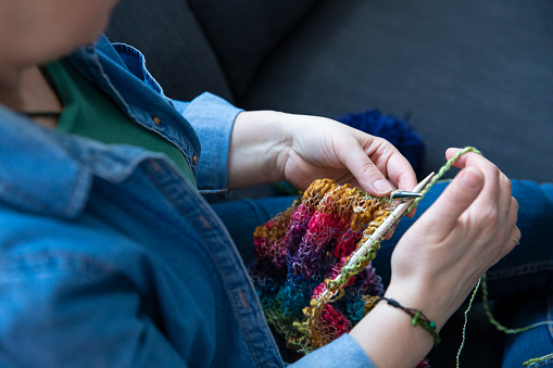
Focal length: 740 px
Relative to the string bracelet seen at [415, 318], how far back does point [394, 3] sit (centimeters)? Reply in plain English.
By about 51.9 cm.
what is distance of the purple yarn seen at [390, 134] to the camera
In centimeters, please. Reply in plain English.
I'd estimate 93.0 cm.
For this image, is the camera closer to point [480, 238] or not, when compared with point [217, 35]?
Yes.
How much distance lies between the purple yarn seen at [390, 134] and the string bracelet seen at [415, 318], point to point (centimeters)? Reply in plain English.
~37.0 cm
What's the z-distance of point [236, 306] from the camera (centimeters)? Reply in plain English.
61.0 cm, roughly.
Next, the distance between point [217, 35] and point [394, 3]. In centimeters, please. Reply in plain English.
My estimate is 30.6 cm.
